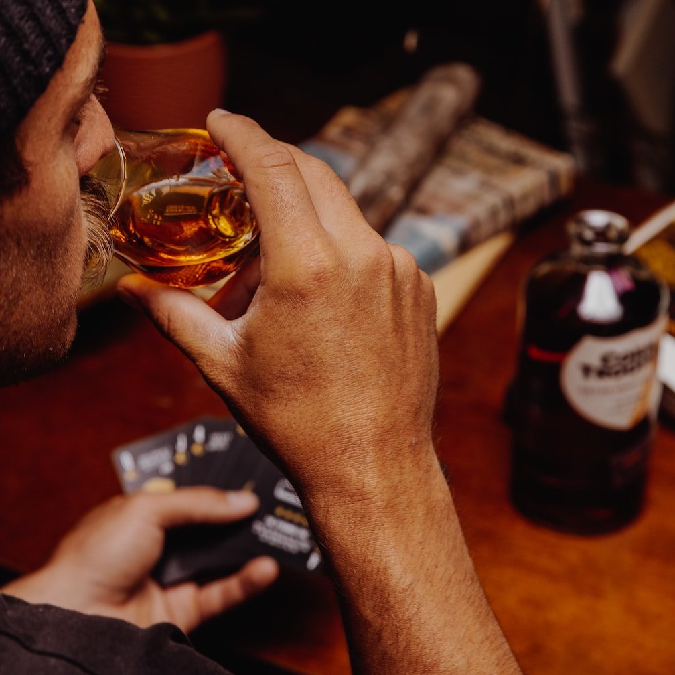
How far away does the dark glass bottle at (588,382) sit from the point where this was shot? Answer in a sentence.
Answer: The depth of the dark glass bottle at (588,382) is 98 centimeters.
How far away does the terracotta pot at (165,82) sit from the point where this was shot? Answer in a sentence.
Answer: The depth of the terracotta pot at (165,82) is 125 centimeters.
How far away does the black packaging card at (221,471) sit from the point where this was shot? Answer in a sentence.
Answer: The depth of the black packaging card at (221,471) is 106 centimeters.
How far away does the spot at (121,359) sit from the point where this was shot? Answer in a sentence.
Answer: The depth of the spot at (121,359) is 117 centimeters.
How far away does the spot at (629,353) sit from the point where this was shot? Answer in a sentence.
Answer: The depth of the spot at (629,353) is 97 centimeters.
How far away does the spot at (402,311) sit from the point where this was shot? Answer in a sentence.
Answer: The depth of the spot at (402,311) is 87 centimeters.
